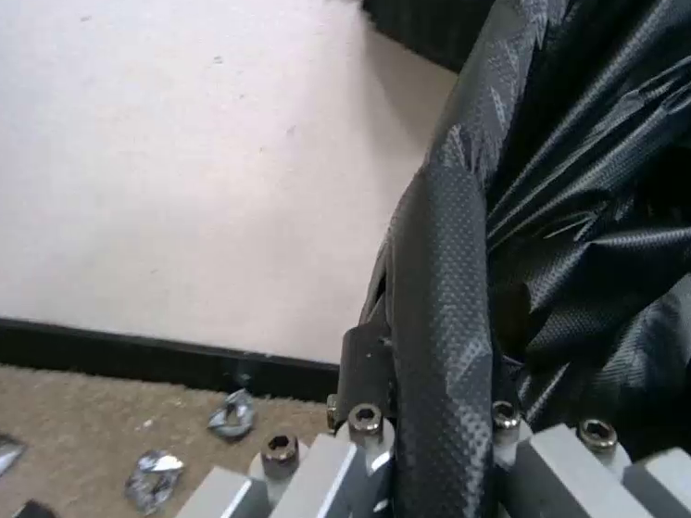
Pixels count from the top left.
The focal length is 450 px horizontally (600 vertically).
Please report the distance between the lens and the surface at (279, 8). Measure in inches.
Answer: 16.4 inches
As seen in the photo, which lies farther from the camera: the surface at (24, 309) or the surface at (268, 52)?
Answer: the surface at (24, 309)
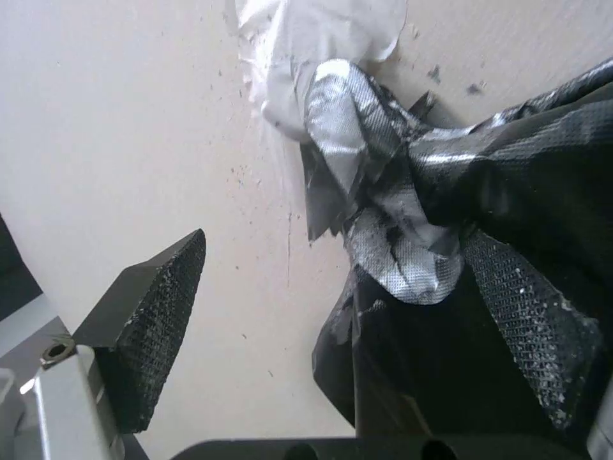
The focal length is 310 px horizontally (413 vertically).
Please report the distance between the lens and the surface at (324, 34). Measure in inches.
Answer: 5.7 inches
As seen in the photo, which lies farther from the camera: the surface at (333, 26) or the surface at (426, 204)?
Answer: the surface at (333, 26)
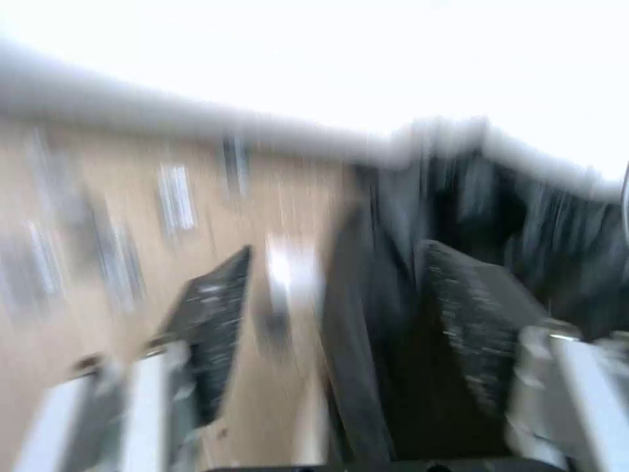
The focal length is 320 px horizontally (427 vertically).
Please report the distance between the lens and the surface at (253, 43). Measure in inches.
Answer: 18.5 inches
As seen in the photo, which lies farther from the camera: the surface at (282, 423) or the surface at (262, 42)?
Answer: the surface at (262, 42)
